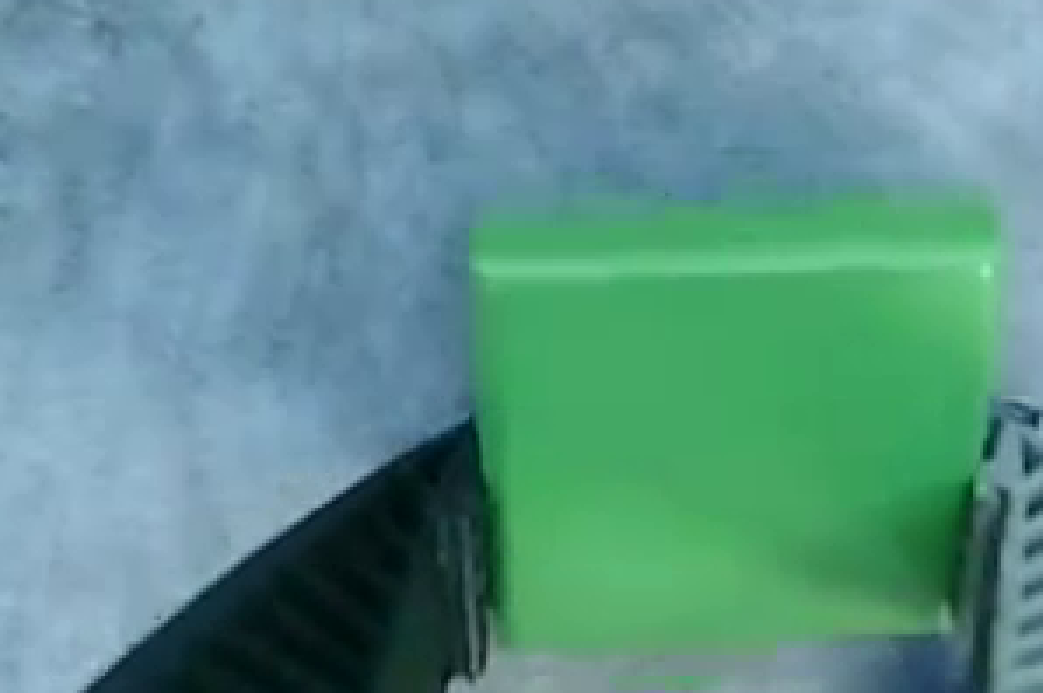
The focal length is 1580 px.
Q: If the left half of the photo were blacked out, could you still see the green square? Format: JSON
A: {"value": "yes"}
Q: Is the green square's pixel x-coordinate greater than half the image width? Format: JSON
A: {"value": "yes"}
